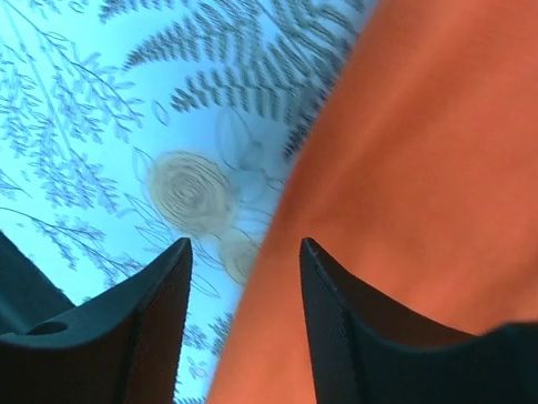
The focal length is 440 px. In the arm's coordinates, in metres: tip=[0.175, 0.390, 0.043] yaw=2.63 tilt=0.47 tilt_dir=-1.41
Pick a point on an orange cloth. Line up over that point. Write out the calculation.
Orange cloth: pixel (446, 179)
Spot straight below the gripper: (266, 207)
Error right in the picture ≈ 0.061 m
Error up in the picture ≈ 0.023 m
Picture right, in the arm's axes = (cos(yaw), sin(yaw)) = (cos(2.63), sin(2.63)) = (-0.872, 0.490)
Picture up, in the arm's axes = (-sin(yaw), cos(yaw)) = (-0.490, -0.872)
Move = error right × picture right + error up × picture up = 0.061 × (-0.872, 0.490) + 0.023 × (-0.490, -0.872) = (-0.064, 0.010) m
New position = tip + move = (0.175, 0.390) + (-0.064, 0.010) = (0.111, 0.400) m
Length of the move = √((-0.064)² + 0.010²) = 0.065 m
Lined up to begin with (within 0.02 m)? 0.065 ≥ 0.02, so no
